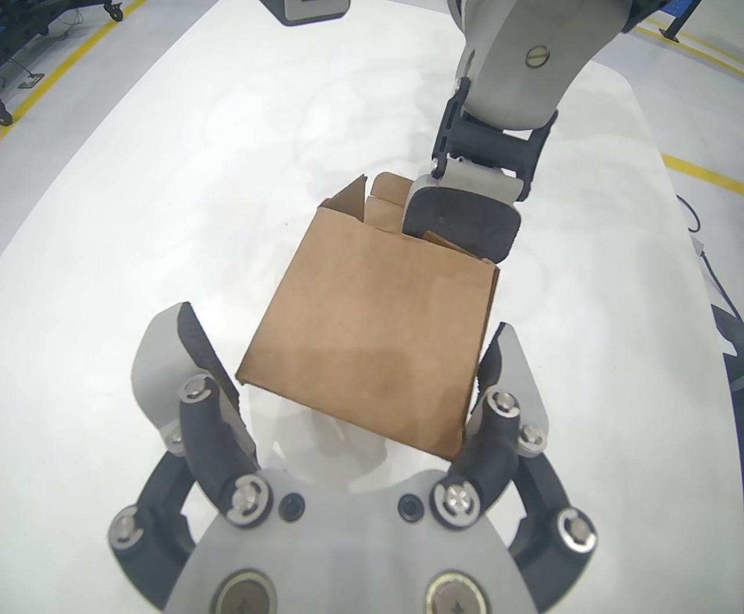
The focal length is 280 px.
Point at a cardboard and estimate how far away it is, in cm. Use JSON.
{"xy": [370, 333], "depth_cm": 9.8}
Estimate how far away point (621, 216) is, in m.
0.251
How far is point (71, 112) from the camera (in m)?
1.116
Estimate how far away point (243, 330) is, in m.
0.185
